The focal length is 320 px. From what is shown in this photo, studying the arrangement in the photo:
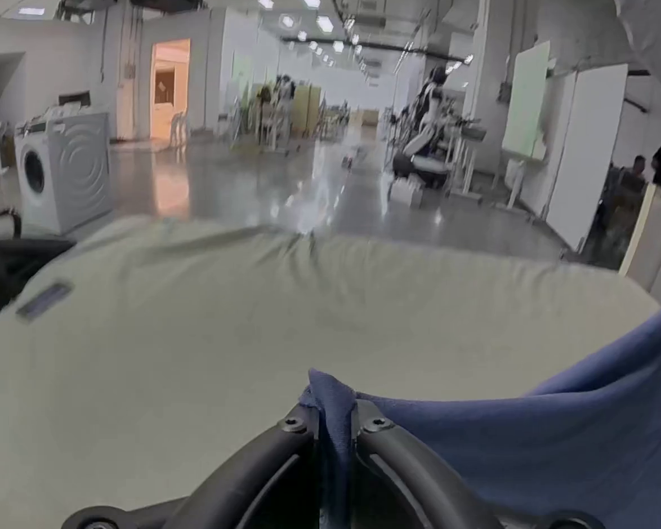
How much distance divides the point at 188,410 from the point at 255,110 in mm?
6499

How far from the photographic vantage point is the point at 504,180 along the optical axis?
4731mm

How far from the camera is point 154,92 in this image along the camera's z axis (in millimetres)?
5893

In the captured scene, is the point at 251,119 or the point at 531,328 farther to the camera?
the point at 251,119

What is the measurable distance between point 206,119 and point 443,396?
718.8cm

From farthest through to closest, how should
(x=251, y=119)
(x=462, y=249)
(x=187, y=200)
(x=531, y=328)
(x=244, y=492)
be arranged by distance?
(x=251, y=119) > (x=187, y=200) > (x=462, y=249) > (x=531, y=328) > (x=244, y=492)

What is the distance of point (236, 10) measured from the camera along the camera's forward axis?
5527 mm

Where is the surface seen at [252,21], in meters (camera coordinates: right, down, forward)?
(-1.811, -5.589, 5.887)

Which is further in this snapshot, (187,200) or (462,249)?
(187,200)

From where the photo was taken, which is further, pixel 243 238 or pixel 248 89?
pixel 248 89

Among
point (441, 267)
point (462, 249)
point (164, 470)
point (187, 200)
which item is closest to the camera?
point (164, 470)

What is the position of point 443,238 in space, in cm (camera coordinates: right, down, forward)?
(89.4, -21.0, 243.9)

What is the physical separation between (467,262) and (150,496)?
0.912 metres

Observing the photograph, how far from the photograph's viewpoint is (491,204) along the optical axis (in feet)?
11.858

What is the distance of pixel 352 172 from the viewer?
169.91 inches

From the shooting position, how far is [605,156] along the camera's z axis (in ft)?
6.391

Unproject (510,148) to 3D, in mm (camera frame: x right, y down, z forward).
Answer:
(2354, -1518, 3596)

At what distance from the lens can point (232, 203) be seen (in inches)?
110.27

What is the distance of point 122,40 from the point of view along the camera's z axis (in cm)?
485.8

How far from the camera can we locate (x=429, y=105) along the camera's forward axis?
353.2 centimetres

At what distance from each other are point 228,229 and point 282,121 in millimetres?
5705

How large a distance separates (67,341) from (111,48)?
7736 millimetres

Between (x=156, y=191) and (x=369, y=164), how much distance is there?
3140 millimetres
